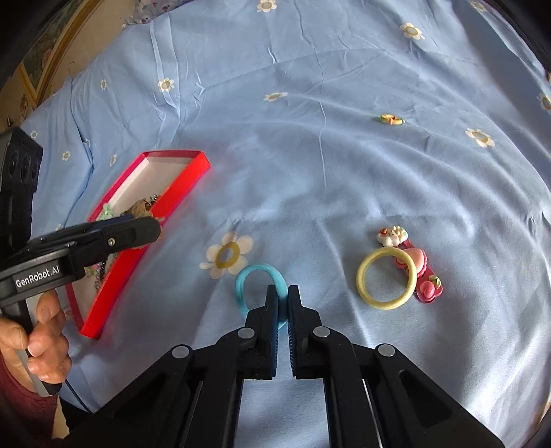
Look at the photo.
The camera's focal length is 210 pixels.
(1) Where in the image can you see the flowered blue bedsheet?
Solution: column 344, row 172
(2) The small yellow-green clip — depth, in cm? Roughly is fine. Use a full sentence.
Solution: The small yellow-green clip lies at roughly 18 centimetres from the camera.
